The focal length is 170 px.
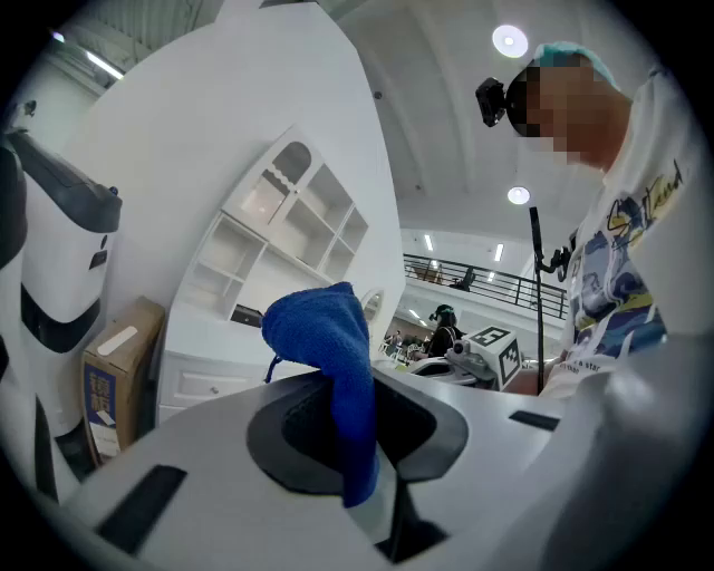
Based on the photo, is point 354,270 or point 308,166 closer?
point 308,166

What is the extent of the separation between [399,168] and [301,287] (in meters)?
4.77

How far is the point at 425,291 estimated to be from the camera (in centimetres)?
465.8

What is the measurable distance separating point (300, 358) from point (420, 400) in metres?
0.07

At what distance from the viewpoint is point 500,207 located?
3718 millimetres

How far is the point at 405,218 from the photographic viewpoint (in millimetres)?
5301

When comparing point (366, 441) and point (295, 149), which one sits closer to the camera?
point (366, 441)

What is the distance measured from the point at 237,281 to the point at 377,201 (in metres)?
1.69

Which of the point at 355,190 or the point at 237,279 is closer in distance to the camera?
the point at 237,279

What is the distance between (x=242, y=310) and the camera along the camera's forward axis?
36.59 inches

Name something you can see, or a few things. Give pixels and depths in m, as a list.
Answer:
- cloth (330, 347): 0.087 m

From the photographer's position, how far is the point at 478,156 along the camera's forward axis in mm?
3136

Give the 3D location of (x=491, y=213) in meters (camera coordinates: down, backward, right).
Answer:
(-2.173, -3.937, 3.998)

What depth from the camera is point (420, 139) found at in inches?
132.47

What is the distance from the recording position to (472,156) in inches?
126.04

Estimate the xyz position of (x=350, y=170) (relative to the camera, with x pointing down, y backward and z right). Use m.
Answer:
(-1.109, -1.405, -0.044)

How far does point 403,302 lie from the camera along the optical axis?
5335mm

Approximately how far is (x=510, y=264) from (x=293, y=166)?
6.32m
